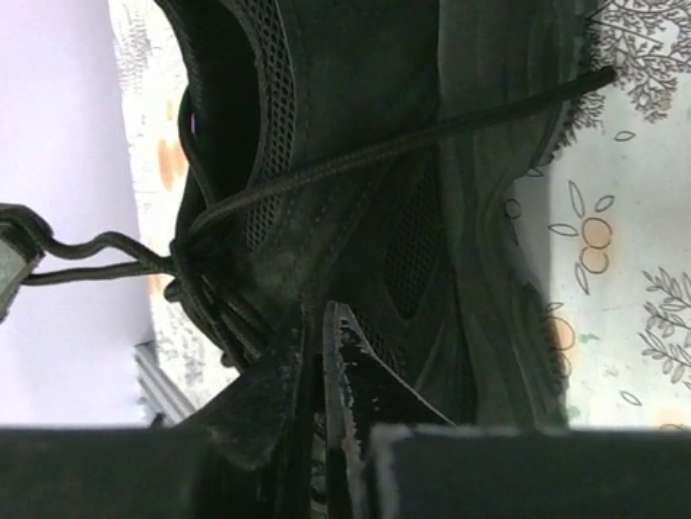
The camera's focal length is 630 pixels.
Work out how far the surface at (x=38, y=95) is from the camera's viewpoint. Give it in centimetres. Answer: 64.9
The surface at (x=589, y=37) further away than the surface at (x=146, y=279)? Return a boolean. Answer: False
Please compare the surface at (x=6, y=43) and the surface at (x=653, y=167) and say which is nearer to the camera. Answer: surface at (x=653, y=167)
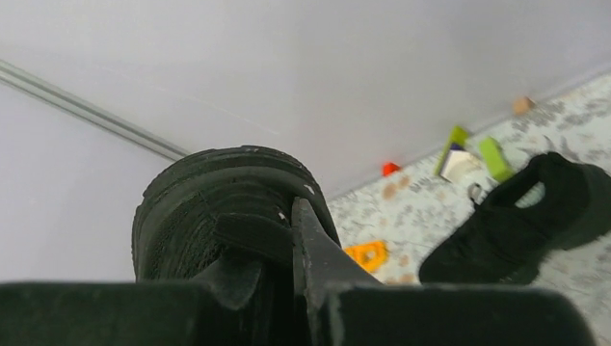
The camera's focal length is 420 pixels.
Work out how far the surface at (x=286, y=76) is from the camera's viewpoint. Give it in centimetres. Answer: 70.5
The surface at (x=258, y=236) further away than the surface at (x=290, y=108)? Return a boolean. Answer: False
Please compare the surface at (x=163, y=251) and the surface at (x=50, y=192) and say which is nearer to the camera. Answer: surface at (x=163, y=251)
